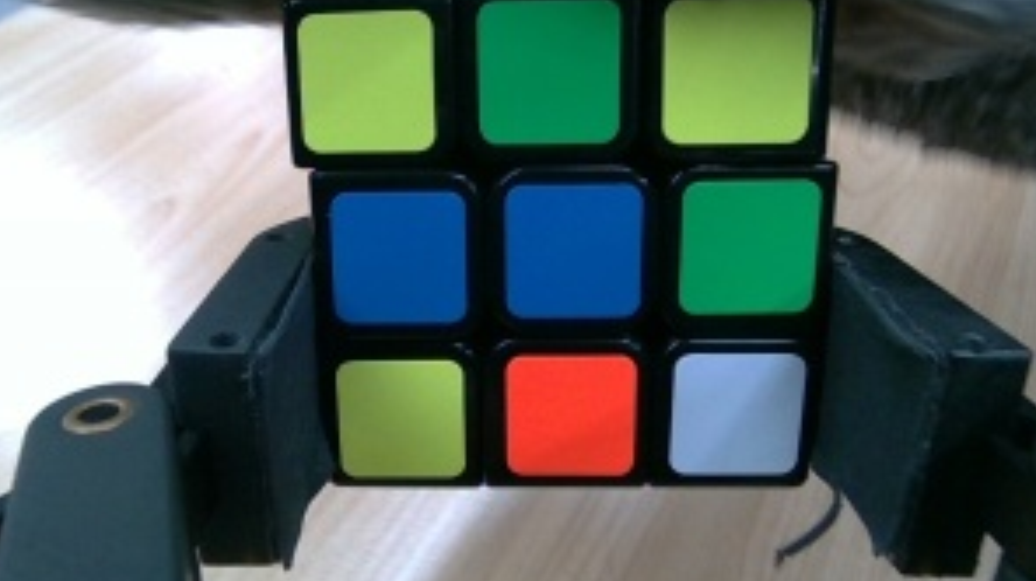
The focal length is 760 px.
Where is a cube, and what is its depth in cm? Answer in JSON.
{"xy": [558, 236], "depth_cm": 8.6}
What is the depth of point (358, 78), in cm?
8.4
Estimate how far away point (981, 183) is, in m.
0.246
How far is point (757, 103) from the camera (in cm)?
8.1
